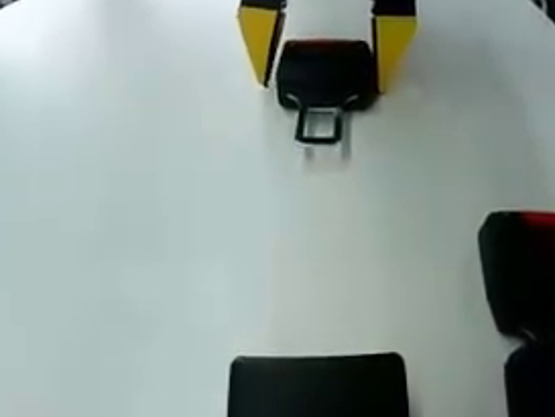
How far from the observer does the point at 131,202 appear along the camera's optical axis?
204 millimetres

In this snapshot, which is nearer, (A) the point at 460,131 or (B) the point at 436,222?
(B) the point at 436,222

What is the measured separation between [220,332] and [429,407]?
0.081 m

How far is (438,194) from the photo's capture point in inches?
7.38

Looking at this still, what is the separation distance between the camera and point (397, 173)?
198 millimetres

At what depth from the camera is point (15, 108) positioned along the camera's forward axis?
0.300m

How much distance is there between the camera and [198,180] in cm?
20.8

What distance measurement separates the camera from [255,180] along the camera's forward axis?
203 millimetres

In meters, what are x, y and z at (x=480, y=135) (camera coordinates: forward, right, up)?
(0.213, 0.106, 0.045)

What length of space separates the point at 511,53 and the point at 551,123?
0.083 metres

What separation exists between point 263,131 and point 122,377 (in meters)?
0.139

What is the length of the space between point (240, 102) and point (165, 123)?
0.044 metres

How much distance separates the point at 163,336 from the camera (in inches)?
6.15

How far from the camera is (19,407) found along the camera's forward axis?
0.469 ft

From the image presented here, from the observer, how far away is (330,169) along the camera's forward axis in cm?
20.2

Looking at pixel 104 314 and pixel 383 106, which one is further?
pixel 383 106

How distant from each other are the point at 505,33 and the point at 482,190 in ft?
0.643

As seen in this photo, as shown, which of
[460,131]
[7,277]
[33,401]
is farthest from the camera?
[460,131]

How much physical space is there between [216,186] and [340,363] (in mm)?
115

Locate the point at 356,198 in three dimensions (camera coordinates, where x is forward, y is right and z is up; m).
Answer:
(0.190, 0.035, 0.005)

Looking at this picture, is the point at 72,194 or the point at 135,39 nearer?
the point at 72,194

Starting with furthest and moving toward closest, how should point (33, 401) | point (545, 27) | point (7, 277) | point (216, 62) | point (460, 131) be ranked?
point (545, 27)
point (216, 62)
point (460, 131)
point (7, 277)
point (33, 401)

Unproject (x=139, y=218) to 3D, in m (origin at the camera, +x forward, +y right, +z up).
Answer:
(0.197, -0.065, -0.002)
